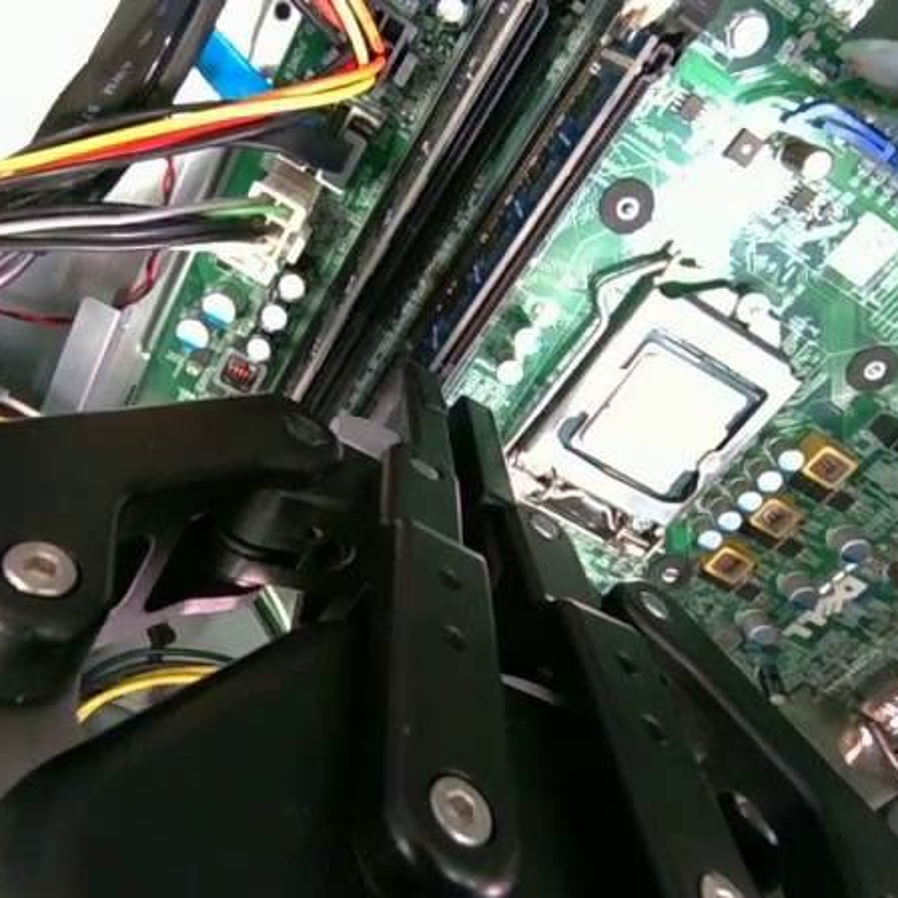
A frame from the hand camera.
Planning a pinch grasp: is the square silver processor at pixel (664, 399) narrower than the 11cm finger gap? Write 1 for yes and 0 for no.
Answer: 1
